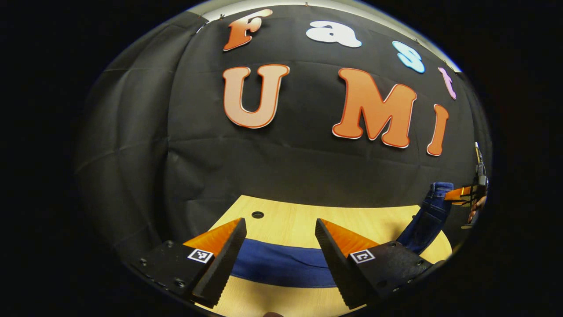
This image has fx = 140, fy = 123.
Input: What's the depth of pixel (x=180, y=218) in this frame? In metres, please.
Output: 0.604
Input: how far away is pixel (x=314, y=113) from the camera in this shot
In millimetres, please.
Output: 480
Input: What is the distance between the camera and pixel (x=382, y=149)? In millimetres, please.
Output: 480
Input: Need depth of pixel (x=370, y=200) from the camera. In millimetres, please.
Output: 617
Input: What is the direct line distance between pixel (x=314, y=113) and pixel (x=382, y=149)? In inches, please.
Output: 13.2
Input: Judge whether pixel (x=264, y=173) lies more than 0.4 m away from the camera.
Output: yes
